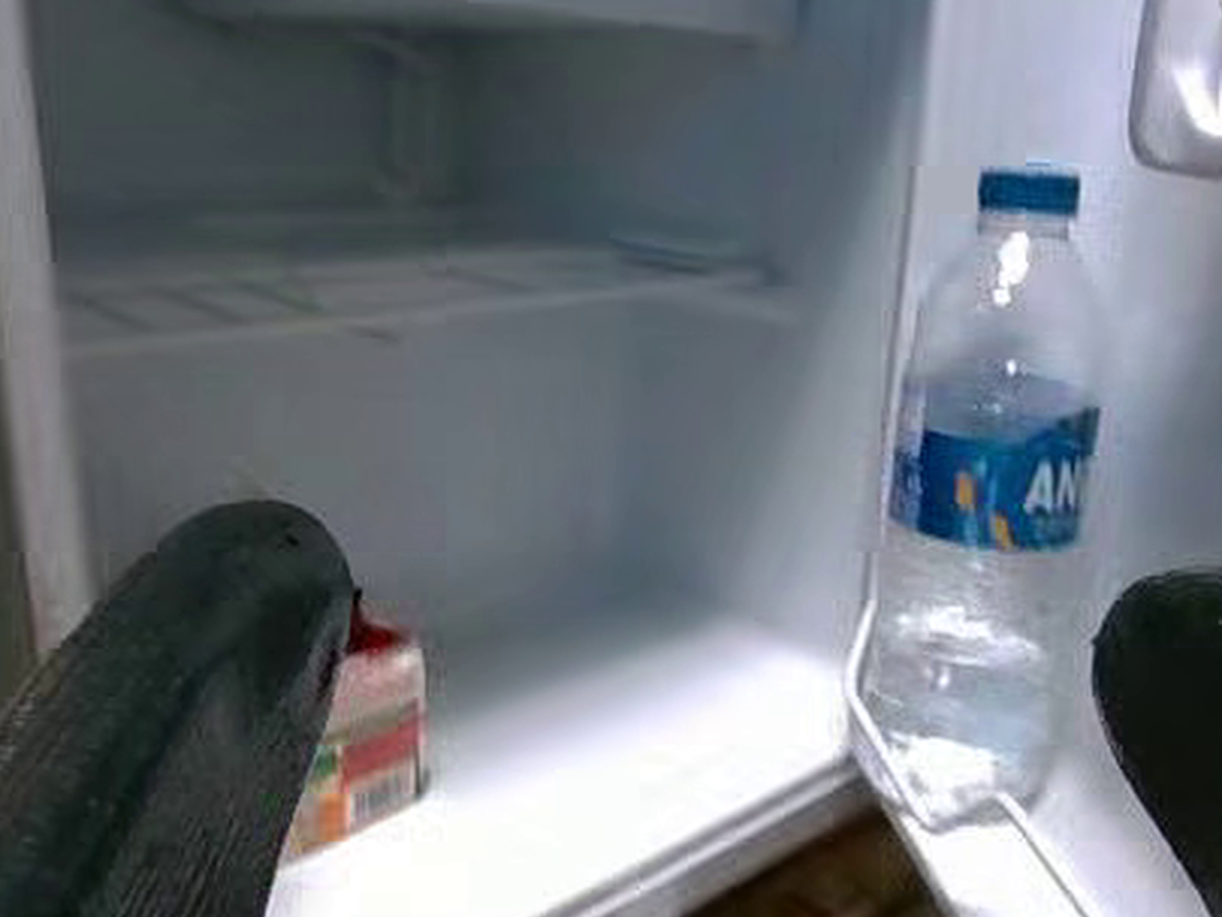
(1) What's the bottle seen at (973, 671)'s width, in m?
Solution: 0.061 meters or so.
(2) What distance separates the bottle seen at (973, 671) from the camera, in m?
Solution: That's 0.443 meters.
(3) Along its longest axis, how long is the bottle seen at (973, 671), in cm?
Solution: Best guess, 23.7 centimeters.
